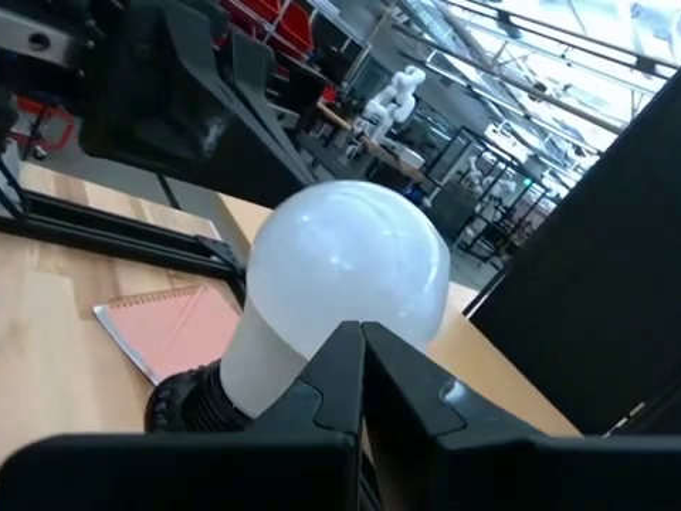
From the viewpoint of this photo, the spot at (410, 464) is 0.068 metres away.
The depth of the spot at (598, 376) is 1.064 metres.
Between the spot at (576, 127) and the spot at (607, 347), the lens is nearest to the spot at (607, 347).
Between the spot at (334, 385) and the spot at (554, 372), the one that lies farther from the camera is the spot at (554, 372).
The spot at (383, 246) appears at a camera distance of 0.125 metres.
